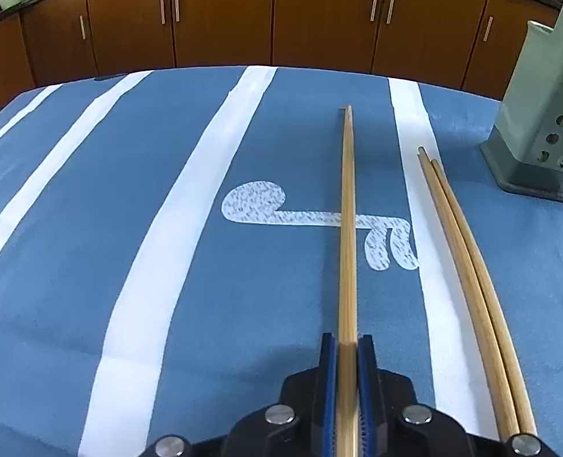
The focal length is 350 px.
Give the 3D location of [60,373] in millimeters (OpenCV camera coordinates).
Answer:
(-95, 56, 117)

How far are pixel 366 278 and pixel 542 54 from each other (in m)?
0.16

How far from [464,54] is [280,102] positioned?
1.23 meters

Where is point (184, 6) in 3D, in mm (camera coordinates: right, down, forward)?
(-388, -811, 1077)

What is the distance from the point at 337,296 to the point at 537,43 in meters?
0.18

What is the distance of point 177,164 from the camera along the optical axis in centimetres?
20.8

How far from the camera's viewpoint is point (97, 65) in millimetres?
1241

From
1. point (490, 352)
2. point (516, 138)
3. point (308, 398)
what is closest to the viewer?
point (308, 398)

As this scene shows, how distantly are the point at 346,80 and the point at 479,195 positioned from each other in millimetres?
166

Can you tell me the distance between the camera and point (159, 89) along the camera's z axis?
0.28 metres

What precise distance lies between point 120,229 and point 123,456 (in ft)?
0.36

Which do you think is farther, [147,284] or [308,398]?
[147,284]

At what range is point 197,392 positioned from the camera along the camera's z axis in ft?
0.38

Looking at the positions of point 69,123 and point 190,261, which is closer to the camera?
point 190,261

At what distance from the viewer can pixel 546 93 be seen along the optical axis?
14.5cm

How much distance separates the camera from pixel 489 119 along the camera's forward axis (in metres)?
0.26

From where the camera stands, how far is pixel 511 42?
3.336 feet

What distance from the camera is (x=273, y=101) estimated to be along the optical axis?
26.2 centimetres

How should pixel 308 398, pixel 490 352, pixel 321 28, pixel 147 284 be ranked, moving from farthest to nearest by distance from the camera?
pixel 321 28
pixel 147 284
pixel 490 352
pixel 308 398

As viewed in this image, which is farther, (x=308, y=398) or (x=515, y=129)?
(x=515, y=129)

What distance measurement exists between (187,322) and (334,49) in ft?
4.18

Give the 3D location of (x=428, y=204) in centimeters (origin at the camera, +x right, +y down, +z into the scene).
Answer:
(8.0, -1.4, 18.2)

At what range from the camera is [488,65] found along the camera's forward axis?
1112 mm
